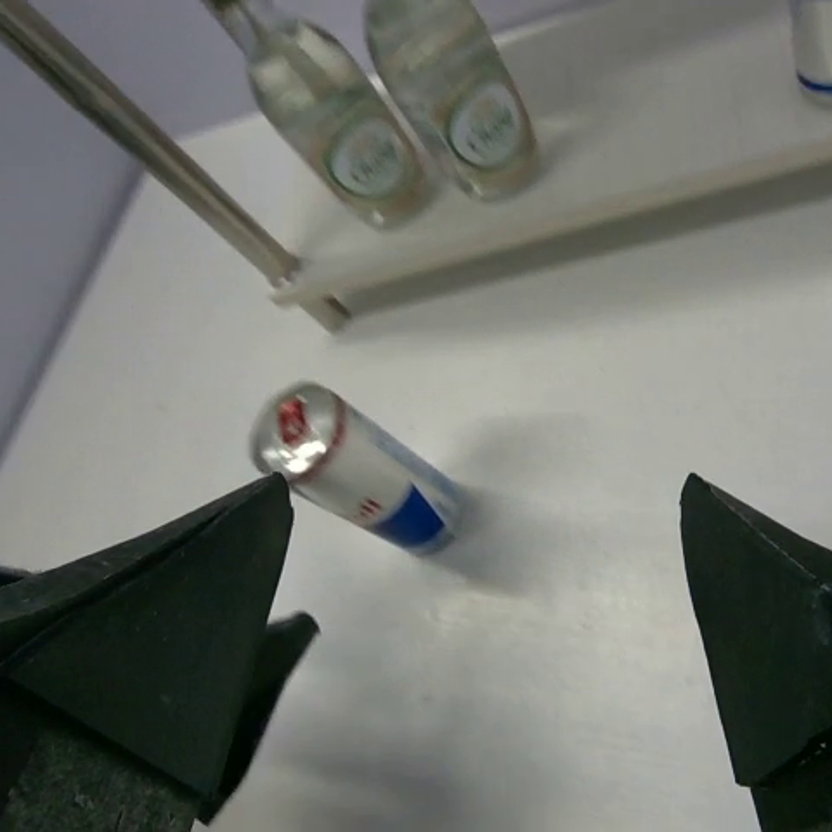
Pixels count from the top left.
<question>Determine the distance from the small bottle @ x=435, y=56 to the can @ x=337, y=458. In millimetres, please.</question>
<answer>218</answer>
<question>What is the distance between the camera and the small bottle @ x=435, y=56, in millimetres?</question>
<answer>358</answer>
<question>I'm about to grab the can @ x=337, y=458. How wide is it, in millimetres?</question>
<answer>48</answer>
